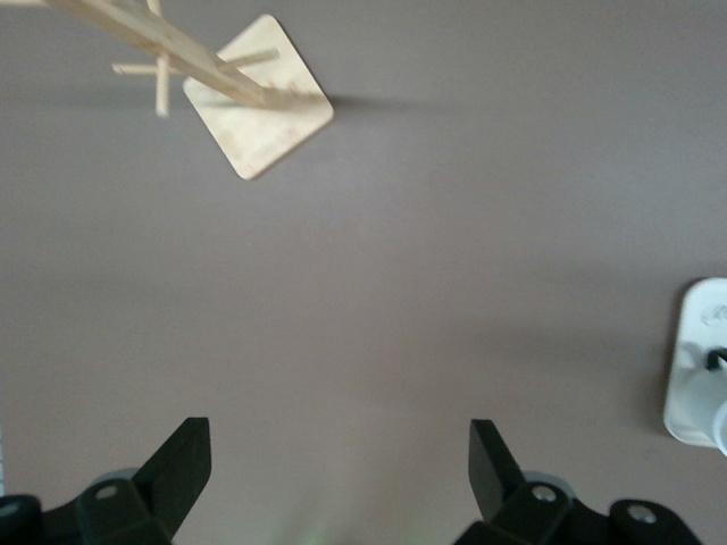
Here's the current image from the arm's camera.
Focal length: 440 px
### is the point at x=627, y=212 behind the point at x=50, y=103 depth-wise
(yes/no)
No

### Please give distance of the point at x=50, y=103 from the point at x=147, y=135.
Around 16.3 cm

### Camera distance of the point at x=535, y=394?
Around 60.7 cm

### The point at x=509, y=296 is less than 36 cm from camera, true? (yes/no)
No

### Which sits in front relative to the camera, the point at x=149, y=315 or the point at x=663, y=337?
The point at x=663, y=337

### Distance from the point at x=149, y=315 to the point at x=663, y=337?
Around 73.6 cm

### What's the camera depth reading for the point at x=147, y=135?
Around 63.8 cm

